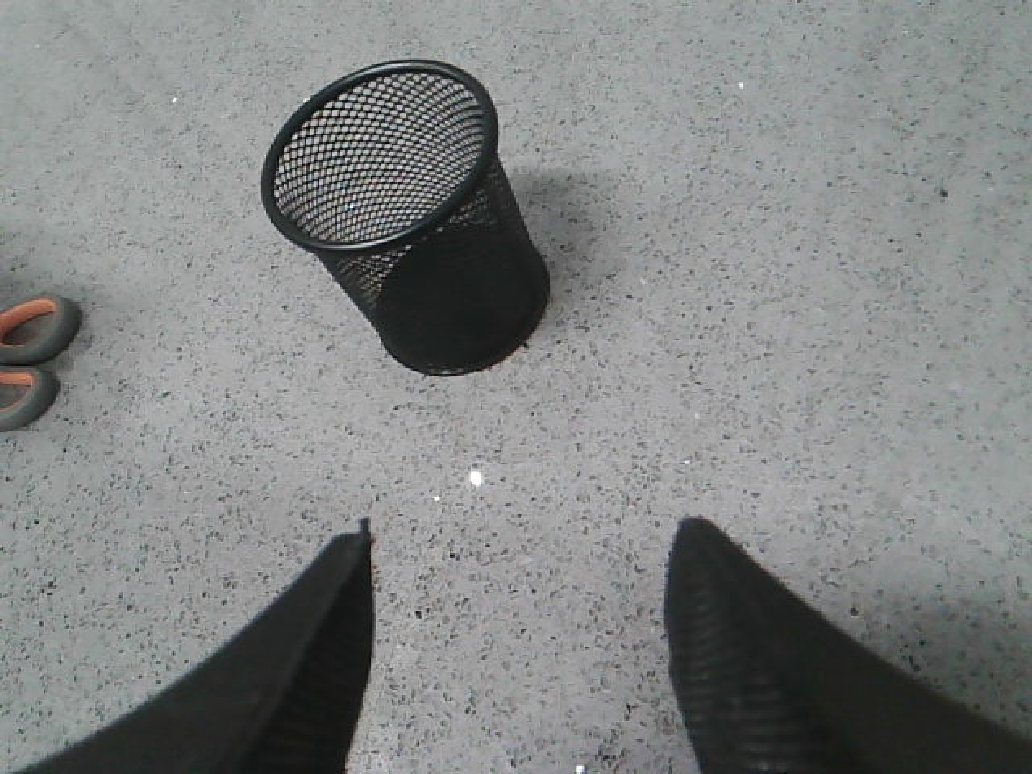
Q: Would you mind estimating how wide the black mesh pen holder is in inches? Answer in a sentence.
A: I'd estimate 3.0in.
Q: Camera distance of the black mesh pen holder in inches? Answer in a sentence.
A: It's roughly 13.1in from the lens.
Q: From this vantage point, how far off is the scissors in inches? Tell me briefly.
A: Roughly 16.5in.
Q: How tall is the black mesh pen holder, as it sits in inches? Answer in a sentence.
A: It's 3.8in tall.
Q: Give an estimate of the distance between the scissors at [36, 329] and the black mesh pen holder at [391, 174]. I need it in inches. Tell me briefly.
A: Looks like 8.9in.
